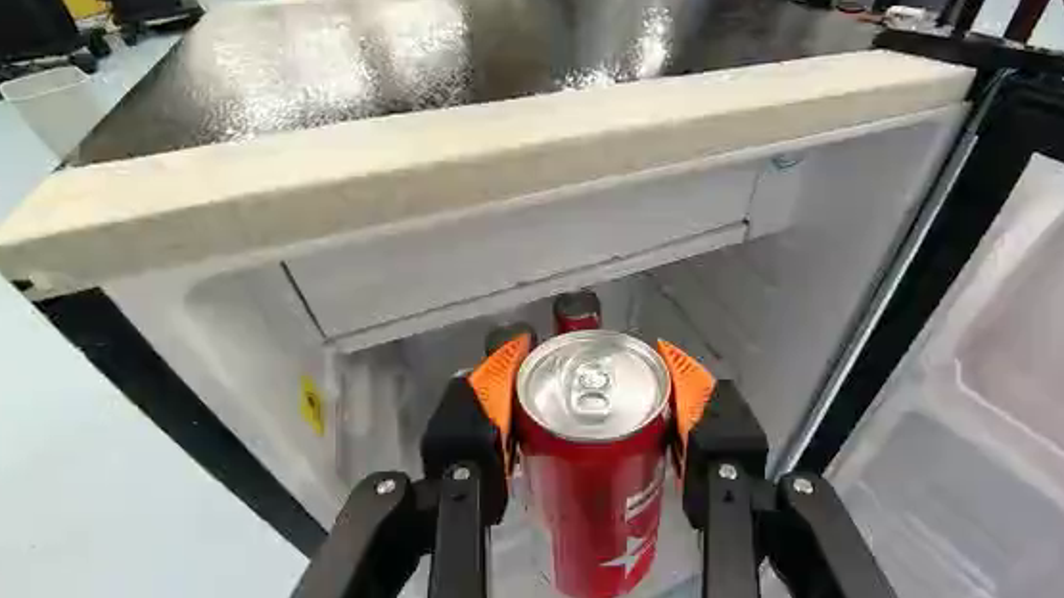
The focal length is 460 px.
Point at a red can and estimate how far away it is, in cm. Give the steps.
Position in the image: (591, 388)
Endpoints: (523, 460), (664, 470)
Span in the image = sqrt((664 - 523)^2 + (470 - 460)^2) = 141 px
Real span: about 4.9 cm
Depth = focal length * real span / span in the image = 460 * 4.9 / 141 = 16.0 cm
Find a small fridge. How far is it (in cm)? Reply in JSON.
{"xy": [1026, 322], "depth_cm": 27.5}
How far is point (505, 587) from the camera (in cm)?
72.4
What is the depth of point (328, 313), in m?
0.276
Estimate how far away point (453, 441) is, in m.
0.125
